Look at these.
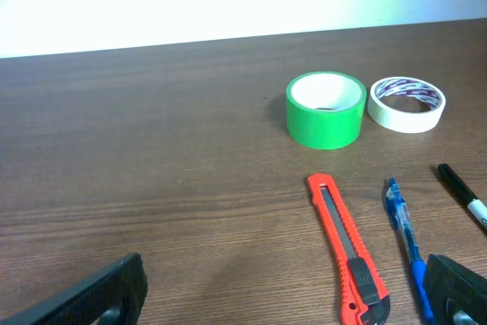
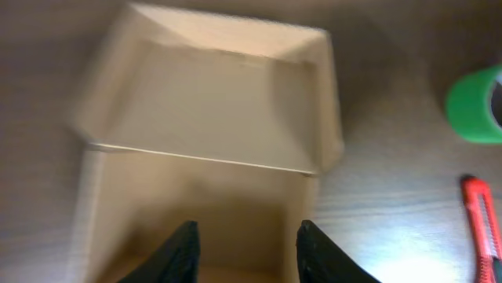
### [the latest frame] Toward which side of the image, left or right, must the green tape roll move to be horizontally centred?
left

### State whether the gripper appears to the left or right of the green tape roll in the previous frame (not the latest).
left

